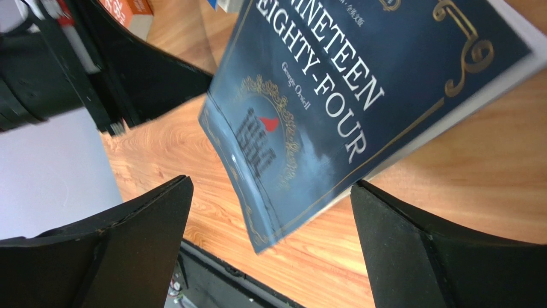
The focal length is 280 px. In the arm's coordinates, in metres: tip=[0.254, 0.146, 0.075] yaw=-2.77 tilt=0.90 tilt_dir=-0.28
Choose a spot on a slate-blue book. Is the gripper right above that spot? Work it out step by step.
Slate-blue book: at (334, 96)
Going straight down, the gripper lands at: (308, 165)
Offset right in the image: about 0.013 m
Offset up in the image: about 0.044 m
Image right, in the arm's axes = (cos(yaw), sin(yaw)) = (cos(-2.77), sin(-2.77)) = (-0.932, -0.363)
Image up, in the arm's axes = (-sin(yaw), cos(yaw)) = (0.363, -0.932)
Move = offset right * image right + offset up * image up = 0.013 * (-0.932, -0.363) + 0.044 * (0.363, -0.932) = (0.004, -0.046) m
Goal = tip + move = (0.254, 0.146) + (0.004, -0.046) = (0.258, 0.100) m
Distance to move = sqrt(0.004^2 + (-0.046)^2) = 0.046 m
Lined up (within 0.02 m)? 0.046 >= 0.02, so no
